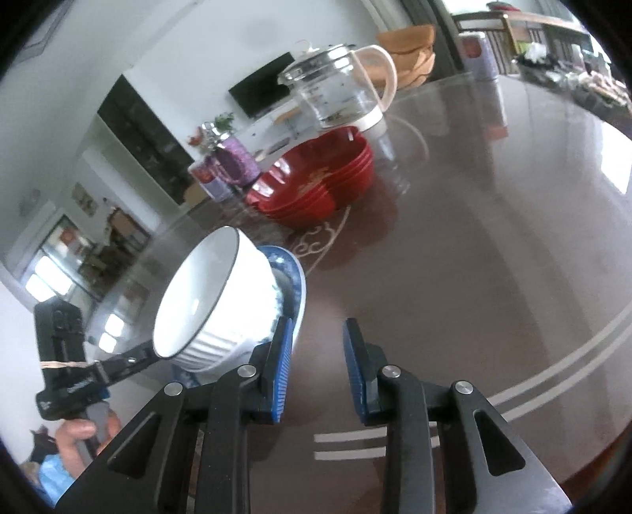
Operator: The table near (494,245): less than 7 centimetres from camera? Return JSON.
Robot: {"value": false}
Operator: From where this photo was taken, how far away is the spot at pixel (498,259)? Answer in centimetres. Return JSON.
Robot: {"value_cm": 15}
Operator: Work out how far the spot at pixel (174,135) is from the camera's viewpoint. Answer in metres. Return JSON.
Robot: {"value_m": 2.61}
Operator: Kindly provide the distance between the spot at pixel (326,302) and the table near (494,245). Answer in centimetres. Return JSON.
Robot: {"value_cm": 15}
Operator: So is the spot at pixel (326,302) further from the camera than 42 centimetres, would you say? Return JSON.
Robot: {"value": false}
